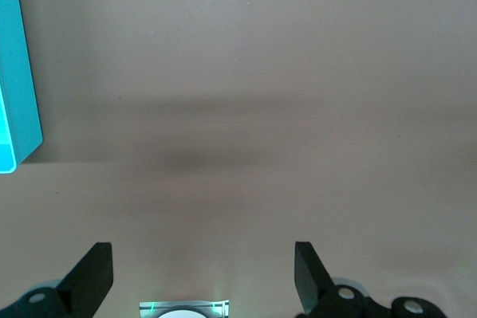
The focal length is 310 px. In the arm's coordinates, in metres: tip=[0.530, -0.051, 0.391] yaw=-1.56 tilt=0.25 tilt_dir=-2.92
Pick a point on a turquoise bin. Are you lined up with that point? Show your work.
Turquoise bin: pixel (13, 134)
Where the gripper would land: (205, 92)
Error right in the picture ≈ -0.283 m
Error up in the picture ≈ -0.032 m
Picture right, in the arm's axes = (cos(yaw), sin(yaw)) = (cos(-1.56), sin(-1.56)) = (0.011, -1.000)
Picture up, in the arm's axes = (-sin(yaw), cos(yaw)) = (1.000, 0.011)
Move = error right · picture right + error up · picture up = -0.283 · (0.011, -1.000) + (-0.032) · (1.000, 0.011) = (-0.035, 0.283) m
New position = tip + move = (0.530, -0.051) + (-0.035, 0.283) = (0.495, 0.232) m
Distance to move = √((-0.035)² + 0.283²) = 0.285 m
Lined up (within 0.02 m)? 0.285 ≥ 0.02, so no
